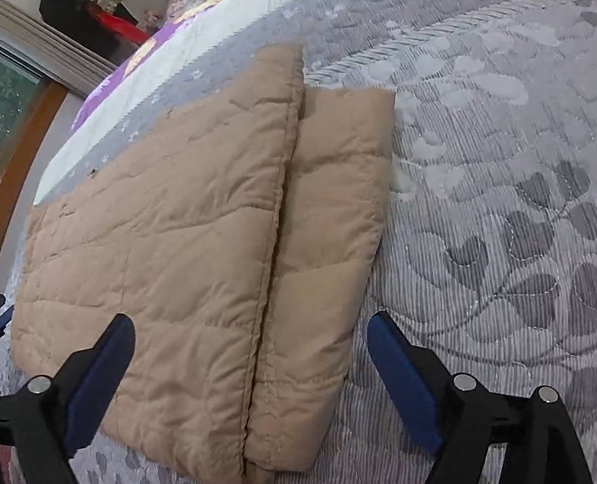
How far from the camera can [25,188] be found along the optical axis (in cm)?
126.6

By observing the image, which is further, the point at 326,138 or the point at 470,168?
the point at 326,138

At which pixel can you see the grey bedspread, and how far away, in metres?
[519, 181], 0.121 metres

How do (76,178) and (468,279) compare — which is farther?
(76,178)

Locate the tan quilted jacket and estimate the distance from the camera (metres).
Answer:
(196, 247), 0.165 metres

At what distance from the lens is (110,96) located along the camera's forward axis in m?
0.60

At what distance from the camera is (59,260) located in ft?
0.92

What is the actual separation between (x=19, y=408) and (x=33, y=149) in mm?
1959

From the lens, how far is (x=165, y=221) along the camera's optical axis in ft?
0.62

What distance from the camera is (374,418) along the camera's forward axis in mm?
123

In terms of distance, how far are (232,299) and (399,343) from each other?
0.08 metres

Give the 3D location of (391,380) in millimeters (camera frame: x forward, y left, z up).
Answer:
(96, -31, -44)

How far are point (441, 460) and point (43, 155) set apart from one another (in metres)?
2.02

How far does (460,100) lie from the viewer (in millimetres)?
150

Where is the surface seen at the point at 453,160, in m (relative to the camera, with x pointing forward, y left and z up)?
(0.143, -0.076, 0.038)

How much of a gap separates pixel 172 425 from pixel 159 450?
0.072ft

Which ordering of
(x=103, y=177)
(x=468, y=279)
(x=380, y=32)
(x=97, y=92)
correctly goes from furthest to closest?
(x=97, y=92) → (x=103, y=177) → (x=380, y=32) → (x=468, y=279)

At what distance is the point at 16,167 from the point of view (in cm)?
123.3

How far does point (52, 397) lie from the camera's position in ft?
0.19
